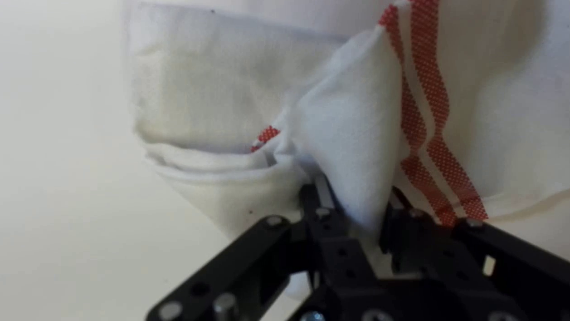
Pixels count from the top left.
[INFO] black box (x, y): No black box in this image
